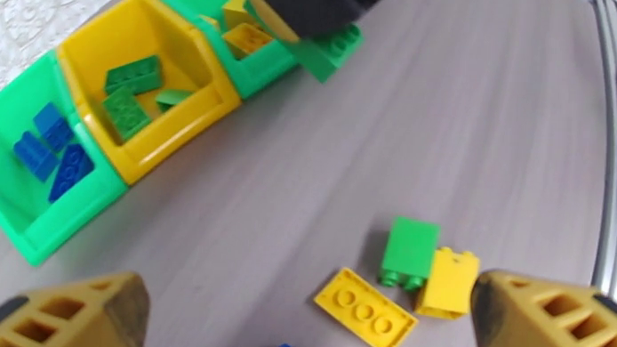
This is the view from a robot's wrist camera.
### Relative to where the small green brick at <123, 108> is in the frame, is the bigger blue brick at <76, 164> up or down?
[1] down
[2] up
[1] down

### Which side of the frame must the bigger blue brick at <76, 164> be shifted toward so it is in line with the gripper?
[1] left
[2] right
[2] right

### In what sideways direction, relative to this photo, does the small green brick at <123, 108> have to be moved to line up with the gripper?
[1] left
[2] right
[2] right

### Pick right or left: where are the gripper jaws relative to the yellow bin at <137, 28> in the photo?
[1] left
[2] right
[2] right

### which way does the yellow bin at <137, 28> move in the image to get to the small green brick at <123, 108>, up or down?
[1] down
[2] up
[1] down

